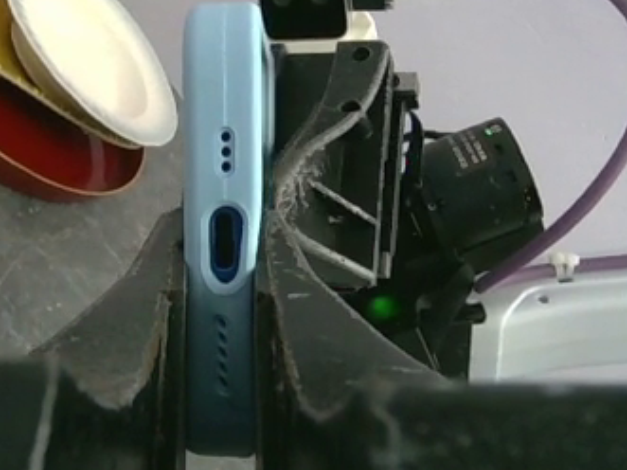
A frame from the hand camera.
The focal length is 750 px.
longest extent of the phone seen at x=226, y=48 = 2.7 in
